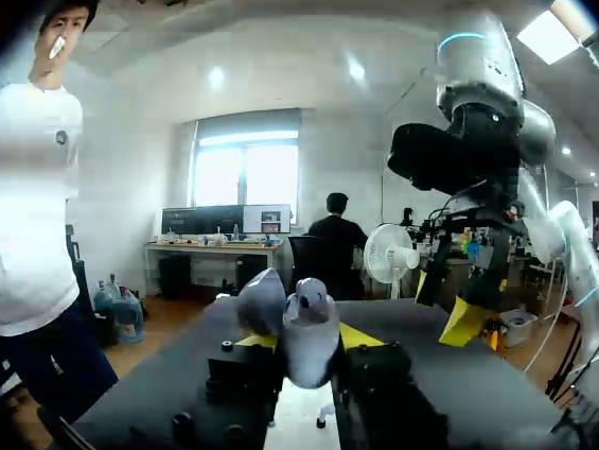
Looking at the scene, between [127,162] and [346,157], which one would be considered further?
[346,157]

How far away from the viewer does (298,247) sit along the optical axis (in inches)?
70.68

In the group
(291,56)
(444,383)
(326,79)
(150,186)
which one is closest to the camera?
(444,383)

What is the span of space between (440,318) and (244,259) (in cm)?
212.2

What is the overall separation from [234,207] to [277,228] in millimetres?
579

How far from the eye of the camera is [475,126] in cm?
12.0

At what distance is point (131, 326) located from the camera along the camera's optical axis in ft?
4.42

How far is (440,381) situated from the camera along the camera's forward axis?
0.23 m

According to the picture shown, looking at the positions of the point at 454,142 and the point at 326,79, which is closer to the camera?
the point at 454,142

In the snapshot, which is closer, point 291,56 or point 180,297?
point 291,56

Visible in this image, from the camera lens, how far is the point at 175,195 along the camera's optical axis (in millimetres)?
3013

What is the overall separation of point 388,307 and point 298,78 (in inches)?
97.03

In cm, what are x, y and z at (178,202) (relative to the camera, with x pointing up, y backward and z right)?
(36.8, -301.2, -182.1)

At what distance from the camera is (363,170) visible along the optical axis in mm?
2827

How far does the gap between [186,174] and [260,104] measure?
1483 millimetres

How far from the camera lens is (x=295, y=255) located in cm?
184.2

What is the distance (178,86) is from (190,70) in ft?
1.11

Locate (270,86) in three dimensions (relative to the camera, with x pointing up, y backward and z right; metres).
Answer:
(1.652, -2.280, -0.353)

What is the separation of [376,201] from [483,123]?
2852 mm

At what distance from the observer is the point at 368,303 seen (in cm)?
61.9

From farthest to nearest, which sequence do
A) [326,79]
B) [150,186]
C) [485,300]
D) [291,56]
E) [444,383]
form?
[150,186] → [326,79] → [291,56] → [444,383] → [485,300]

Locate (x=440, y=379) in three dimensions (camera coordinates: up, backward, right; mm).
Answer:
(-242, -237, 223)

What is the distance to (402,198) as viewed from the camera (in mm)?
2779
